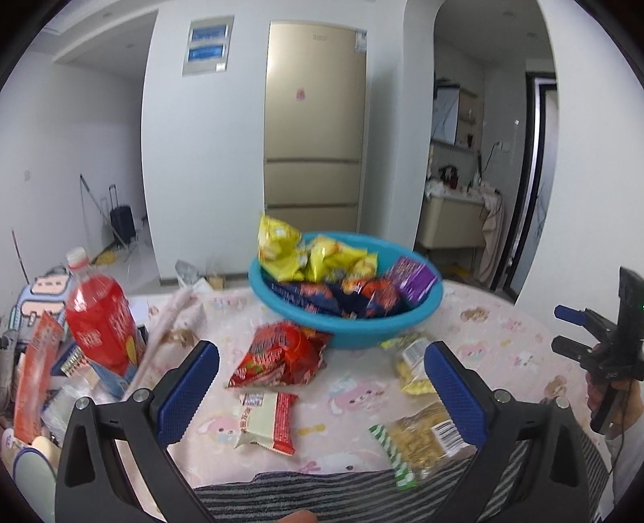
Question: Depth estimate for the point at x=177, y=191, please. In inches, please. Format: JSON
Answer: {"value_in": 60.1}

Question: What's the additional depth of the point at x=450, y=184 compared with the point at x=328, y=415? In inches, please. Format: JSON
Answer: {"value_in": 62.5}

Question: Who's closer to the camera, the point at x=345, y=85 or the point at x=300, y=272? Format: JSON
Answer: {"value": "point at x=300, y=272"}

Question: Farther one, the point at x=240, y=329 or the point at x=483, y=249? Format: JSON
Answer: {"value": "point at x=483, y=249"}

Question: Measure the straight-line distance from the point at x=240, y=329 to the point at x=345, y=85. In inches, please. Format: JSON
Answer: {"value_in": 49.2}

Question: Please determine how far apart the point at x=177, y=191 and the point at x=450, y=184 are. In inches, please. Format: JSON
Answer: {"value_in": 87.6}

